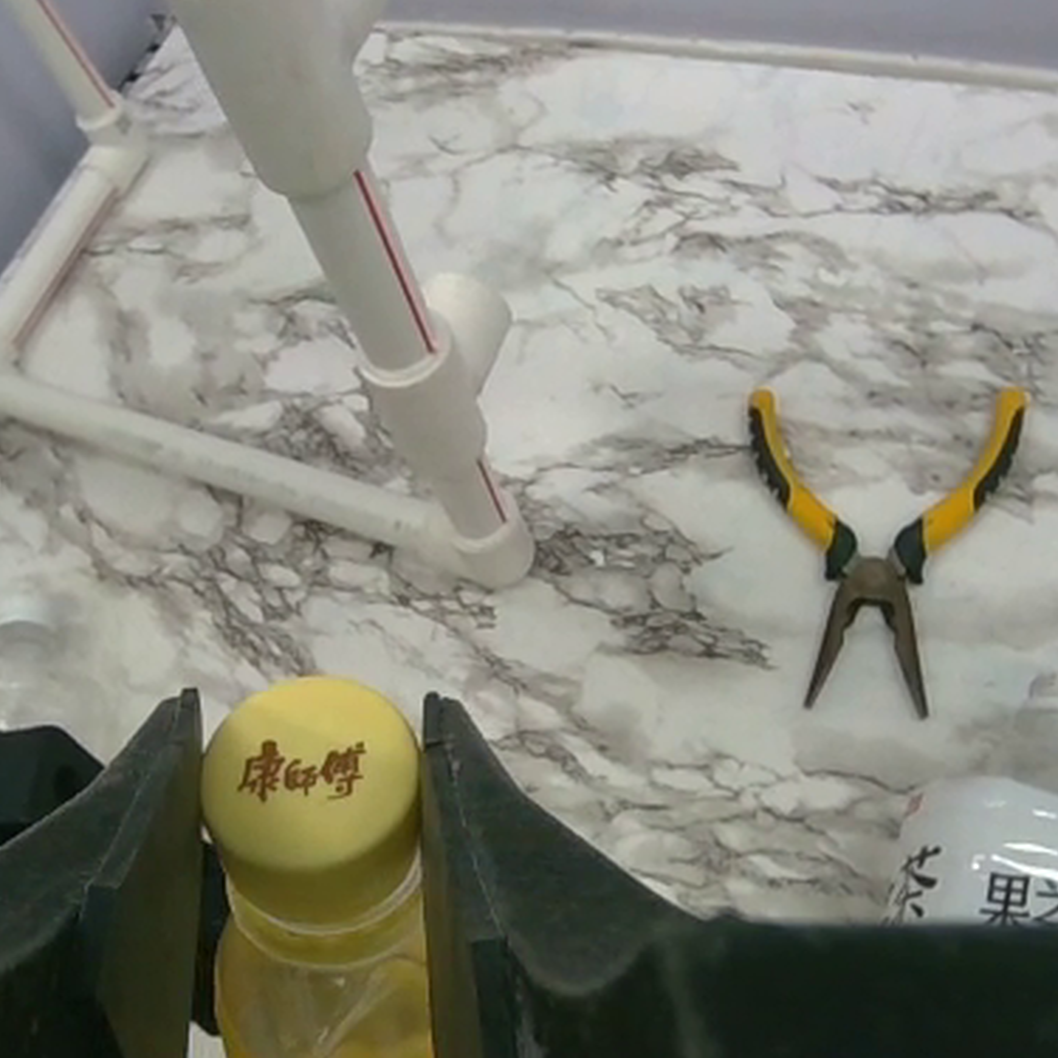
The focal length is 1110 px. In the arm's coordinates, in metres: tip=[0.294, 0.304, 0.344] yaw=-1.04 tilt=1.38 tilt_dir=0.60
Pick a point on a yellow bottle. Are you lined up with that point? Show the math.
Yellow bottle: pixel (311, 768)
Going straight down, the gripper lands at: (323, 731)
Error right in the image: about 0.002 m
Error up in the image: about -0.009 m
Image right, in the arm's axes = (cos(yaw), sin(yaw)) = (cos(-1.04), sin(-1.04)) = (0.506, -0.862)
Image up, in the arm's axes = (-sin(yaw), cos(yaw)) = (0.862, 0.506)
Move = error right * image right + error up * image up = 0.002 * (0.506, -0.862) + (-0.009) * (0.862, 0.506) = (-0.007, -0.006) m
Target = tip + move = (0.294, 0.304) + (-0.007, -0.006) = (0.287, 0.298) m
Distance to move = sqrt((-0.007)^2 + (-0.006)^2) = 0.009 m
Lined up (within 0.02 m)? 0.009 < 0.02, so yes
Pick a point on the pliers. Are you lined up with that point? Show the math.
Pliers: pixel (876, 579)
Going straight down, the gripper lands at: (323, 731)
Error right in the image: about 0.115 m
Error up in the image: about 0.164 m
Image right, in the arm's axes = (cos(yaw), sin(yaw)) = (cos(-1.04), sin(-1.04)) = (0.506, -0.862)
Image up, in the arm's axes = (-sin(yaw), cos(yaw)) = (0.862, 0.506)
Move = error right * image right + error up * image up = 0.115 * (0.506, -0.862) + 0.164 * (0.862, 0.506) = (0.200, -0.016) m
Target = tip + move = (0.294, 0.304) + (0.200, -0.016) = (0.494, 0.288) m
Distance to move = sqrt(0.200^2 + (-0.016)^2) = 0.201 m
Lined up (within 0.02 m)? 0.201 >= 0.02, so no
